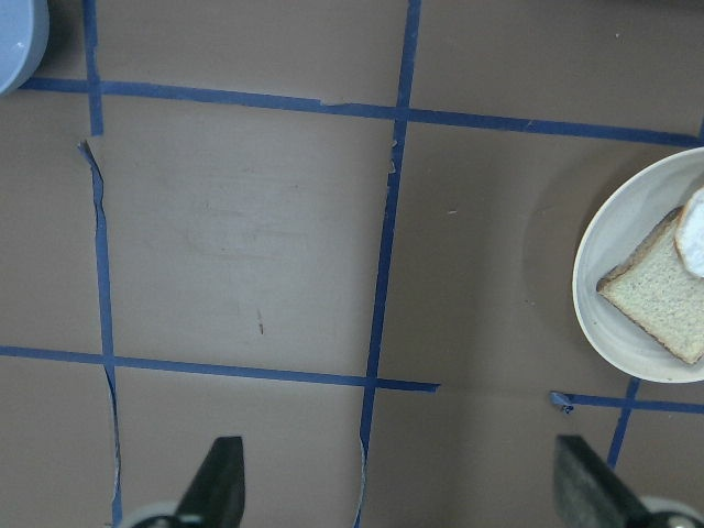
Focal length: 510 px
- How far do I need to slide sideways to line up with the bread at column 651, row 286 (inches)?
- The TCP must translate sideways to align with the bread at column 651, row 286, by 9.0in right.
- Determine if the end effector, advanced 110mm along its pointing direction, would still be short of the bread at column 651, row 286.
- yes
